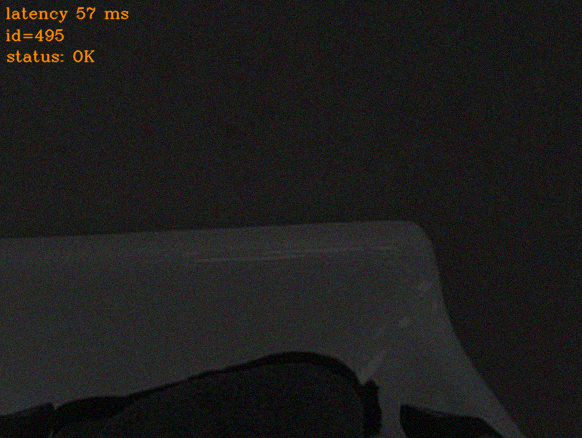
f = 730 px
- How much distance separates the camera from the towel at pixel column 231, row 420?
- 21.9 centimetres.
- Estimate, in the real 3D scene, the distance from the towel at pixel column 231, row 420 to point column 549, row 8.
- 20.4 centimetres.
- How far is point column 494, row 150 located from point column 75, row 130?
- 17.4 centimetres.
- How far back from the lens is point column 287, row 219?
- 31.3 centimetres.
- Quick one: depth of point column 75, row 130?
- 27.7 centimetres.
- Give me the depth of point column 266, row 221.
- 31.1 centimetres.
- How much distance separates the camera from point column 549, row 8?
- 30.4 centimetres.
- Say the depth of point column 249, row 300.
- 28.7 centimetres.
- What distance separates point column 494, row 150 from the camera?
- 32.3 centimetres.
